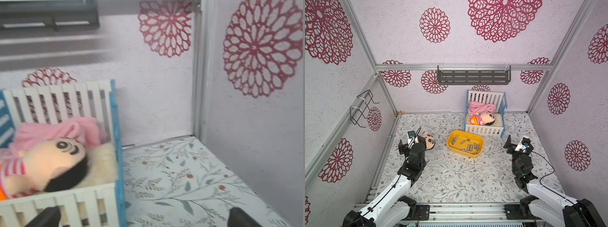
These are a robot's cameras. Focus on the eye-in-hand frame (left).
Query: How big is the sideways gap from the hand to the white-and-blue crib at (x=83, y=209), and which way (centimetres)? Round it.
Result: 10 cm left
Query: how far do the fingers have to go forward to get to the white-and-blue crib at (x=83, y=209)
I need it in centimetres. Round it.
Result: 14 cm
